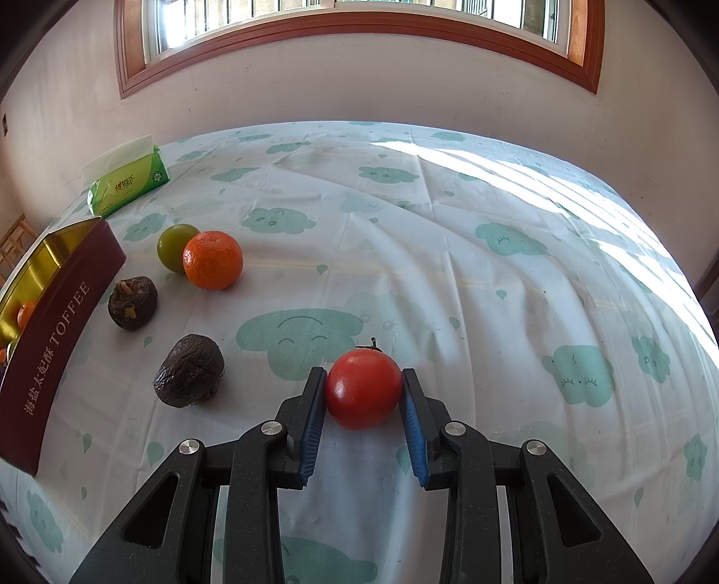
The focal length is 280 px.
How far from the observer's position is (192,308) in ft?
0.512

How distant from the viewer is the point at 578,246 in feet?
0.692

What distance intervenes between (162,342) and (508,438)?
199mm

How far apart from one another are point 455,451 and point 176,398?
111mm

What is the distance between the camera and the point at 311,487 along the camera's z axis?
96 mm

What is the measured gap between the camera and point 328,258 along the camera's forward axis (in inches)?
7.31

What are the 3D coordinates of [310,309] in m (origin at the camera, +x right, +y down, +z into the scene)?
(-0.029, 0.003, 0.157)

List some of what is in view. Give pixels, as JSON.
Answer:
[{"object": "tin box", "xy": [59, 333]}]

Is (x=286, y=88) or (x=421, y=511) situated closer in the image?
(x=421, y=511)

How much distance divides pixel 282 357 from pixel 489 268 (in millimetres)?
147

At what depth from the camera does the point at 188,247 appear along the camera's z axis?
0.484 ft

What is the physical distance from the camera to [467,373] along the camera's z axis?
129mm

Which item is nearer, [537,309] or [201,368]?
[201,368]

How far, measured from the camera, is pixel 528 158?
0.385 m

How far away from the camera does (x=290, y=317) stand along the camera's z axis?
0.154 m

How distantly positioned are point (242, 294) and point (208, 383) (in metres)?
0.070

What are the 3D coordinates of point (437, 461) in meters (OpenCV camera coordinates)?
(0.022, 0.046, 0.069)

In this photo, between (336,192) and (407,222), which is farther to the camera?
(336,192)
